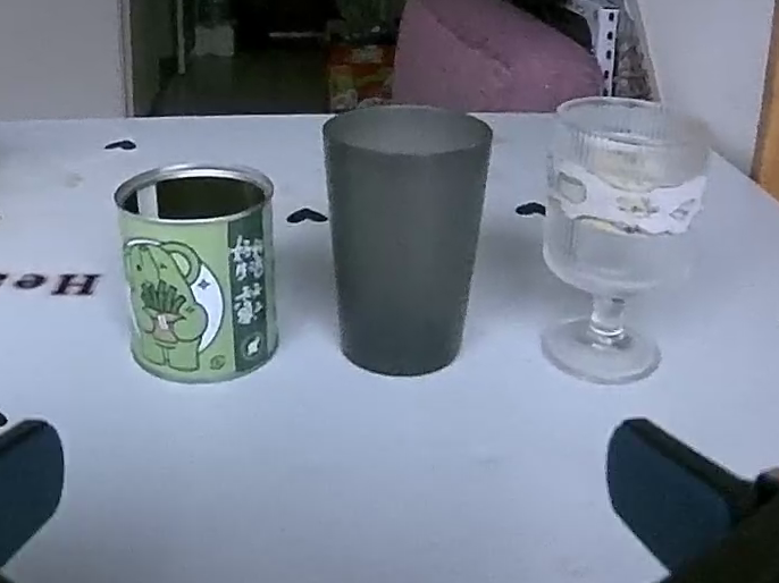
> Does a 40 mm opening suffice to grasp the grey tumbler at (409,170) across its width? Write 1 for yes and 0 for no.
0
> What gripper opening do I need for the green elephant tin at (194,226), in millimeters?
65 mm wide.
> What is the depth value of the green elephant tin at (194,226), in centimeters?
Around 35.0 cm.
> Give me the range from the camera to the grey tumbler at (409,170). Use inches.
Looks like 13.3 in.
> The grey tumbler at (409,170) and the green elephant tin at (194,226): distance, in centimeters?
My estimate is 9.2 cm.
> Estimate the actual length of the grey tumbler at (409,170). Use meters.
0.123 m.
